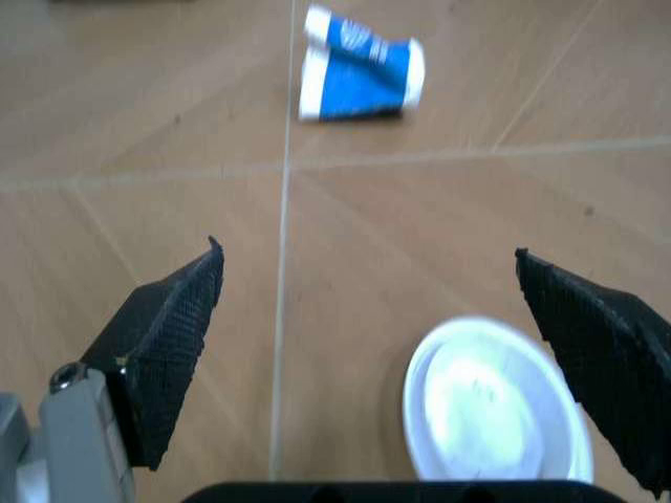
extra depth of the spot at pixel column 426, row 299 over the spot at pixel column 667, row 412: 16.1 centimeters
proximity winner the spot at pixel column 44, row 297 vs the spot at pixel column 366, row 364: the spot at pixel column 366, row 364
far object the spot at pixel column 591, row 28 vs the spot at pixel column 503, row 146: the spot at pixel column 591, row 28
true distance the spot at pixel column 485, row 74 to the spot at pixel column 591, row 28: 16.7 centimeters
straight-line distance the spot at pixel column 44, row 297 to the spot at pixel column 667, row 412: 32.7 centimeters
measured distance the spot at pixel column 503, row 146 to the spot at pixel column 426, row 299: 15.3 centimeters
